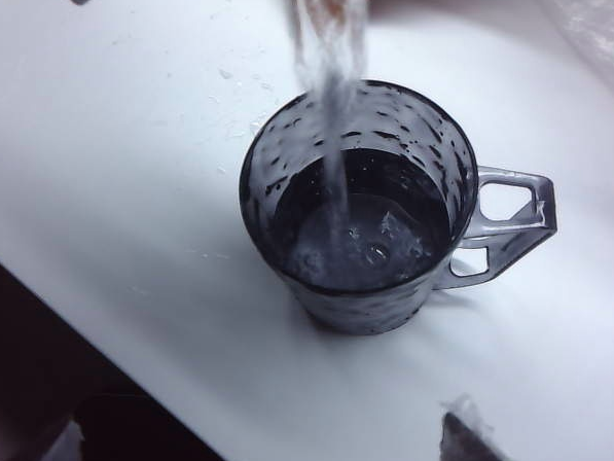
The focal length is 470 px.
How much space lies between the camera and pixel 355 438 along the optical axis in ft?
0.699

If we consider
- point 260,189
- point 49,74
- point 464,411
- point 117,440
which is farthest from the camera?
point 49,74

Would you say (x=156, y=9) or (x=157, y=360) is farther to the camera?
(x=156, y=9)

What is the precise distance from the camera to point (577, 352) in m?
0.213

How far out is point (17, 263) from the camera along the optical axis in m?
0.269

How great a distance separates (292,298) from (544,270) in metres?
0.124

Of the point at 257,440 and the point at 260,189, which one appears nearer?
the point at 260,189

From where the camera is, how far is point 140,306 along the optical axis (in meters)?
0.250

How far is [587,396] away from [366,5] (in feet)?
0.817

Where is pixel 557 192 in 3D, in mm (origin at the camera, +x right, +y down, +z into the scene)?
(127, -19, 239)

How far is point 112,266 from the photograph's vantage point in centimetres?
26.0

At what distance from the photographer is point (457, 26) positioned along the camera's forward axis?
0.283 meters

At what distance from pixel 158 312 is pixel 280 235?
88 millimetres

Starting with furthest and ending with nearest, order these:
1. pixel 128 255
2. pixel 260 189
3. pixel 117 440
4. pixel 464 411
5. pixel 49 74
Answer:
pixel 49 74 → pixel 128 255 → pixel 117 440 → pixel 464 411 → pixel 260 189

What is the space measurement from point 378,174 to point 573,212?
0.335 feet

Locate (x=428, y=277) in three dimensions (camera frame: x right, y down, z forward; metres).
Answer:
(0.038, 0.015, 0.147)

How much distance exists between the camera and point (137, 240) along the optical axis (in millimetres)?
264

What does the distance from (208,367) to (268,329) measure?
0.035 metres

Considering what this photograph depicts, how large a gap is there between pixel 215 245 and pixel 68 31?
20.0cm

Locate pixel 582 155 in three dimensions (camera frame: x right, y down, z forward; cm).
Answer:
(14.3, -3.9, 24.4)

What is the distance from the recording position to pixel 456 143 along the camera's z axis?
0.506ft

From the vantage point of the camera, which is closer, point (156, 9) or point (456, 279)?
point (456, 279)

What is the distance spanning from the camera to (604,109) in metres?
0.251
